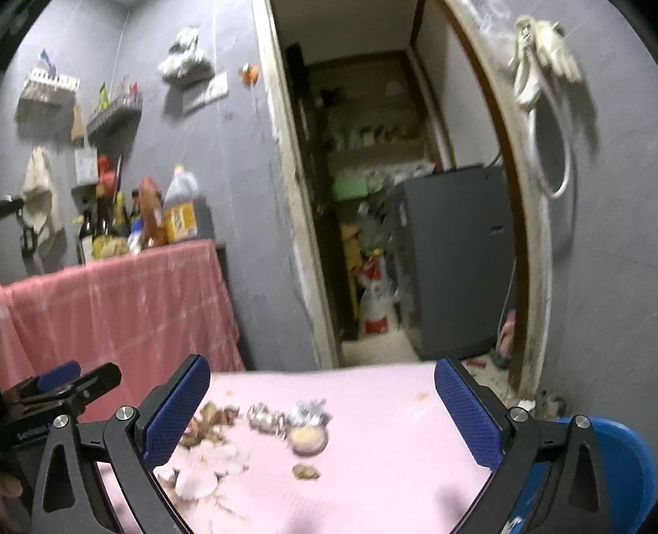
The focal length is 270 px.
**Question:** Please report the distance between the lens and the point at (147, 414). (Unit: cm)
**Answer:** 6.0 cm

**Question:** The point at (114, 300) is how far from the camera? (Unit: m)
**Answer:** 0.332 m

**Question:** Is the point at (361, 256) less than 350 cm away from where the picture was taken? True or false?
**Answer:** True

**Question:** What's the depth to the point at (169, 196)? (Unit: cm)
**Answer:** 66.7 cm

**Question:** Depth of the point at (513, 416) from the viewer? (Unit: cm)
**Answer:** 6.0 cm

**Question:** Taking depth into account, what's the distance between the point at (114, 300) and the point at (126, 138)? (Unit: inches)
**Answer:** 32.2 in

